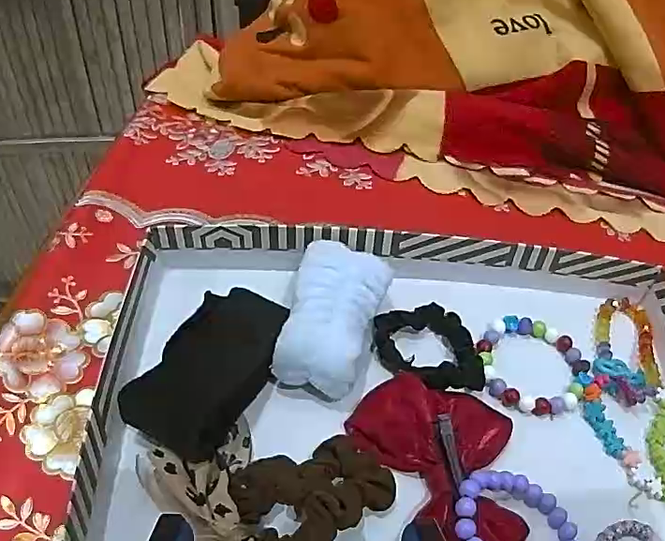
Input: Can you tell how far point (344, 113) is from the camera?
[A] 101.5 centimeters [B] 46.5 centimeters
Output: B
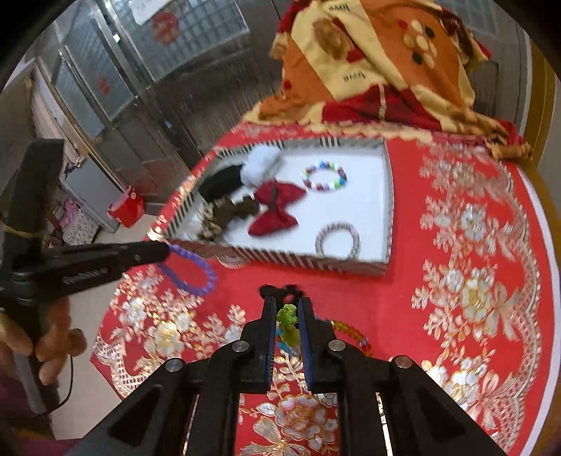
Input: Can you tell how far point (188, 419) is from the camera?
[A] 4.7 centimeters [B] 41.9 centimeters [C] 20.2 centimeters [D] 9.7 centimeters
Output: A
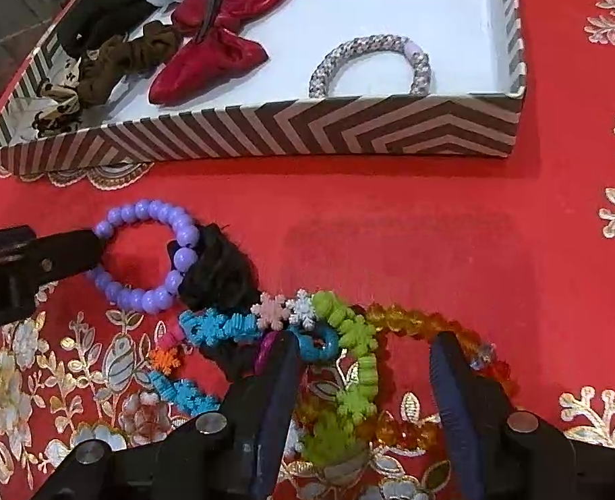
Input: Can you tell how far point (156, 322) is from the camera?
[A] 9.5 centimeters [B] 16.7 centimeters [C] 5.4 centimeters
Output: B
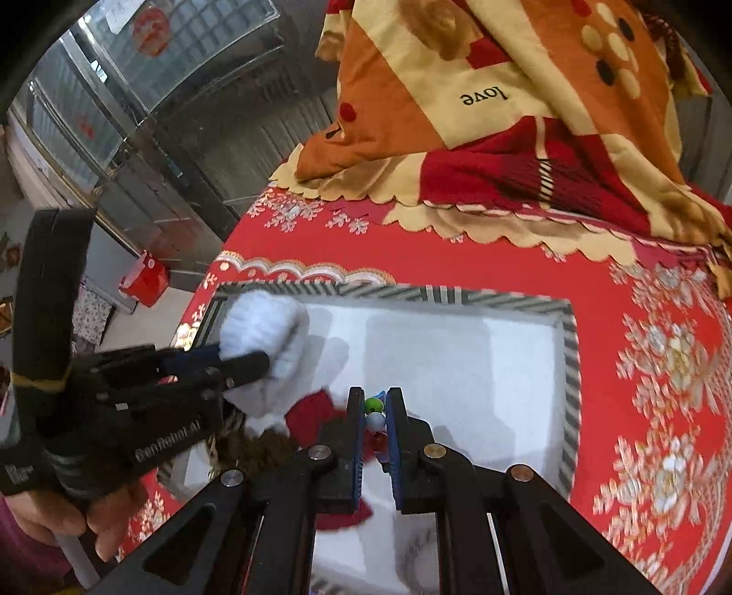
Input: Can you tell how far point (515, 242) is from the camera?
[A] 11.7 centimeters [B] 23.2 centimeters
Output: B
